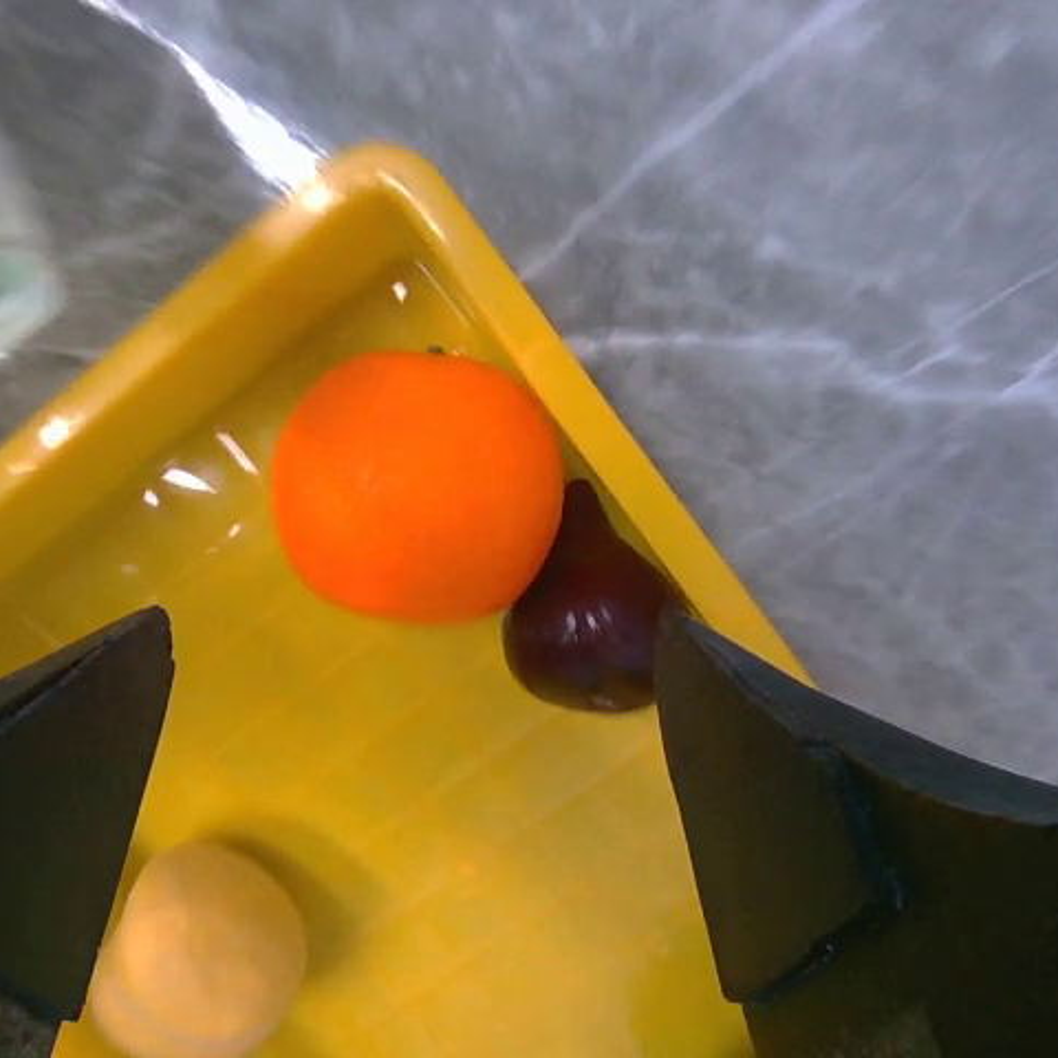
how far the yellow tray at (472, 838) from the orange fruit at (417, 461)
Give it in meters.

0.15 m

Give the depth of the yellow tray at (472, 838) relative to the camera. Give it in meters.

0.29 m

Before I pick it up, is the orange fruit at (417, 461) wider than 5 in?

no

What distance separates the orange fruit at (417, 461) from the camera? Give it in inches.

8 in

